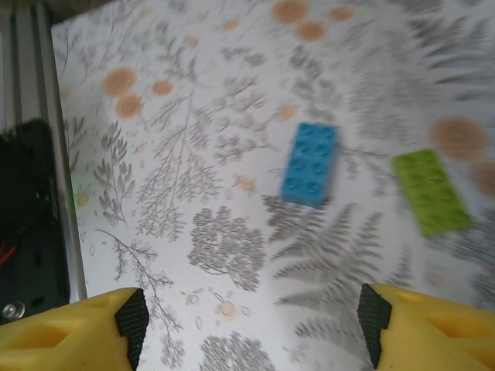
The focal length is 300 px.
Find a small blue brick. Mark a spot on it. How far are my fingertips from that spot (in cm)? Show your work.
Where the fingertips would meet: pixel (253, 300), depth ≈ 9.3 cm
Small blue brick: pixel (308, 170), depth ≈ 22.9 cm
Forward = object depth − fingertip depth = 22.9 − 9.3 = 13.6 cm
Right of the fingertips ≈ 4.3 cm
Down from the fingertips ≈ -4.7 cm
Straight-line distance = √(forward² + right² + down²) = √(13.6² + 4.3² + (-4.7)²) = 15.0 cm
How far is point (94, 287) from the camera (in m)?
0.238
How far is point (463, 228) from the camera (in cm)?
21.2
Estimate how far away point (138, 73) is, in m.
0.328
